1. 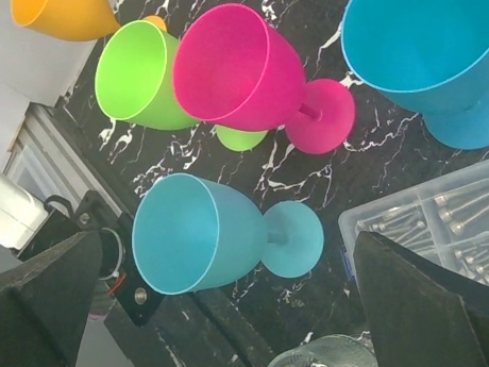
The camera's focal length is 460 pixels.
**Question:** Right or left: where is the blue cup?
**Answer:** right

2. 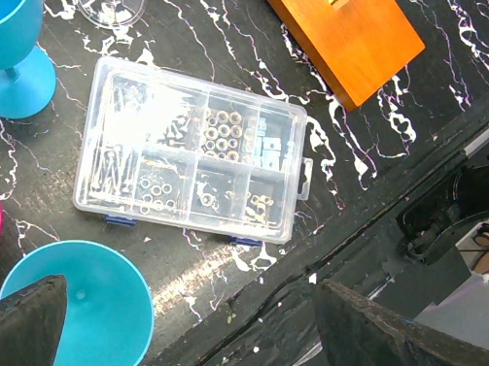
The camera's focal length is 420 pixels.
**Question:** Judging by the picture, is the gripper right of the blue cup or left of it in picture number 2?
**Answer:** right

